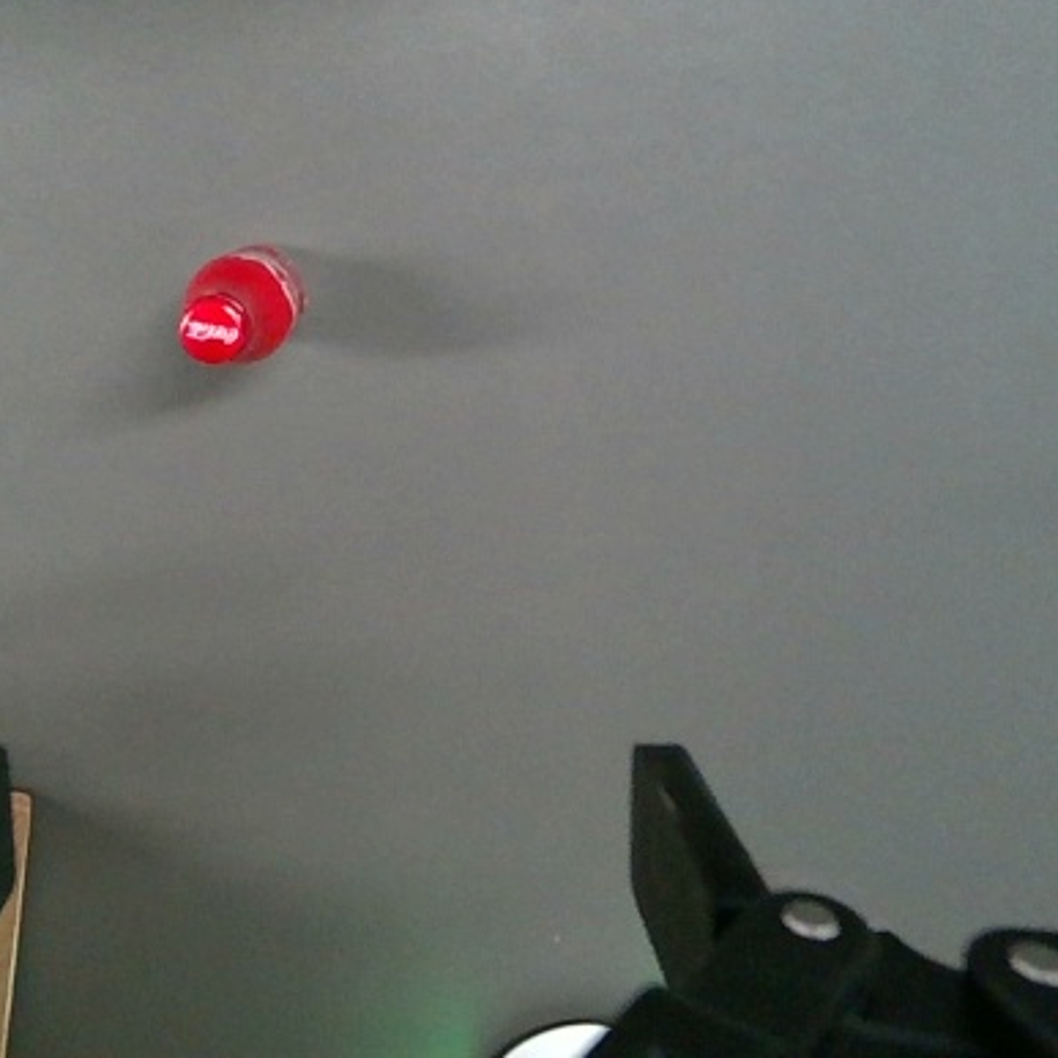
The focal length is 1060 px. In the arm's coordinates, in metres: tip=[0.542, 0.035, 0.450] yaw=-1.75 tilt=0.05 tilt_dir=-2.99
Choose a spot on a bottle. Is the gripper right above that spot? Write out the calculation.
Bottle: pixel (244, 293)
Where the gripper would land: (348, 357)
Error right in the image ≈ -0.043 m
Error up in the image ≈ 0.047 m
Image right, in the arm's axes = (cos(yaw), sin(yaw)) = (cos(-1.75), sin(-1.75)) = (-0.178, -0.984)
Image up, in the arm's axes = (-sin(yaw), cos(yaw)) = (0.984, -0.178)
Move = error right × image right + error up × image up = -0.043 × (-0.178, -0.984) + 0.047 × (0.984, -0.178) = (0.054, 0.034) m
Target = tip + move = (0.542, 0.035) + (0.054, 0.034) = (0.596, 0.069) m
Length of the move = √(0.054² + 0.034²) = 0.064 m
Lined up (within 0.02 m)? 0.064 ≥ 0.02, so no
